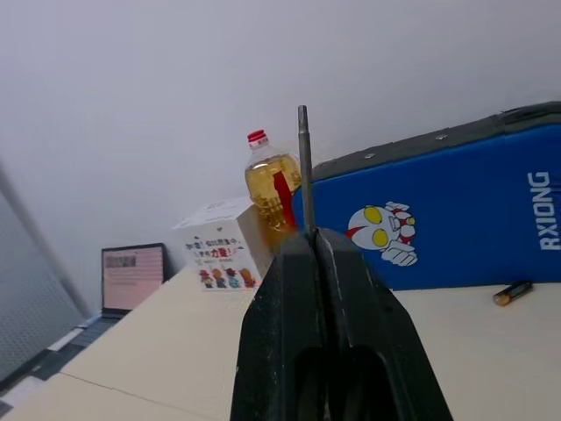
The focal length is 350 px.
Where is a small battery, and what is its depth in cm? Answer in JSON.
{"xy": [517, 289], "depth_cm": 39.7}
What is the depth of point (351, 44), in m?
0.518
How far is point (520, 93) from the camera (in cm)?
45.0
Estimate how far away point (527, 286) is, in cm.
40.0
